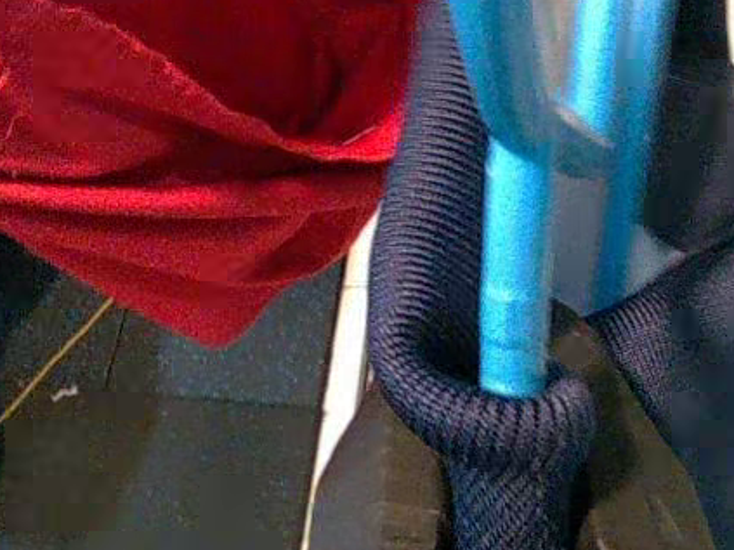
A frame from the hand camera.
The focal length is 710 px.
Between the point at (x=406, y=268) and the point at (x=25, y=167), the one lying at greater depth is the point at (x=25, y=167).
Between the point at (x=99, y=273) and the point at (x=474, y=462), the one lying at greater depth is the point at (x=99, y=273).
The scene depth at the point at (x=457, y=387) is 6 cm.
